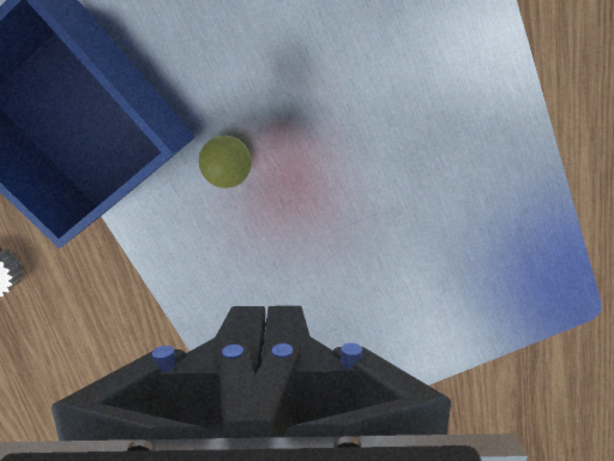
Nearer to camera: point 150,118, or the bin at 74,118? The closer one is point 150,118.
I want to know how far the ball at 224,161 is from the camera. Roughly 33.1 centimeters.
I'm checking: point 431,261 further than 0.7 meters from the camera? no
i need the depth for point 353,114 About 36.1 centimeters.
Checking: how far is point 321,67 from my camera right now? The depth is 34.9 centimeters.
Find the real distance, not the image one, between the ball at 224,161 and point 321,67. I'd say 10.3 centimeters.
